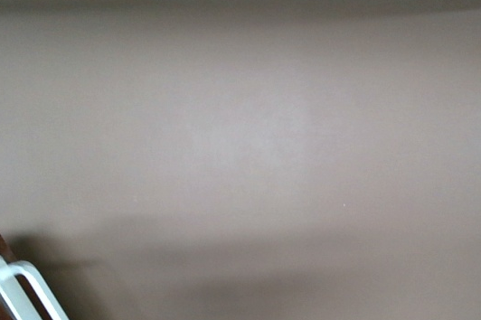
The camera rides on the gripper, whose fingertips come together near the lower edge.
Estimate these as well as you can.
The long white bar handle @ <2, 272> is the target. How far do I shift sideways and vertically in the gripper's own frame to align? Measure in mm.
292 millimeters left / 69 millimeters down.

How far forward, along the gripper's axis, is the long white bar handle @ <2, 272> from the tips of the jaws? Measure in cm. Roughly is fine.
23 centimeters.

